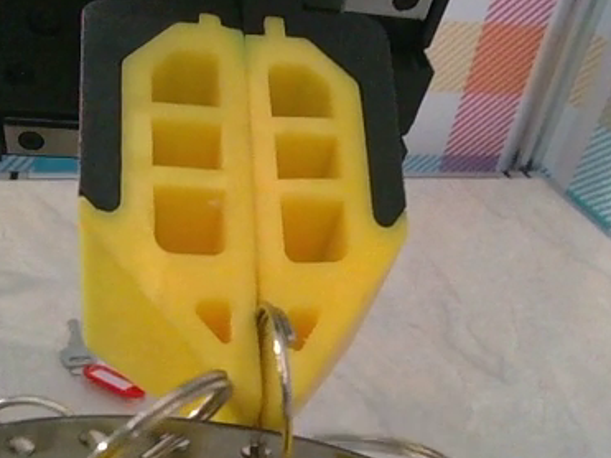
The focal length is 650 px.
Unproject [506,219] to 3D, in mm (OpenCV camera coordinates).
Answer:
(219, -9, 731)

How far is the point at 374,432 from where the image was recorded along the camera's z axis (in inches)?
17.34

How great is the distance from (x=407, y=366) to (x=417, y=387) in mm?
22

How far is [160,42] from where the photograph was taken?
10.2 centimetres

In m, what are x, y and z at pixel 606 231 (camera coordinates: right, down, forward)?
(0.346, 0.004, 0.776)

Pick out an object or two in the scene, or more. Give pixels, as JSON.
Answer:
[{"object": "keyring", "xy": [107, 383]}]

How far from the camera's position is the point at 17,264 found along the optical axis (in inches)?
20.87

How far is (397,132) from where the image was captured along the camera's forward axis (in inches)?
4.25

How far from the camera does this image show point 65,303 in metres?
0.498

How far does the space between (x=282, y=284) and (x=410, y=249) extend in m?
0.564

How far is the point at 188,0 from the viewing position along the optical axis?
0.109 m

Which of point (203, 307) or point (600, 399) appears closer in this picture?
point (203, 307)

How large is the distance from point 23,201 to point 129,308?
1.896 feet

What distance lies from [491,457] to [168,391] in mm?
397

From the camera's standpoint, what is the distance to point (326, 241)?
0.340 feet

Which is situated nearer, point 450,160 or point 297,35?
point 297,35

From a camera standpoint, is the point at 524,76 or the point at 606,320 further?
the point at 524,76

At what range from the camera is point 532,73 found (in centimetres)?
85.9
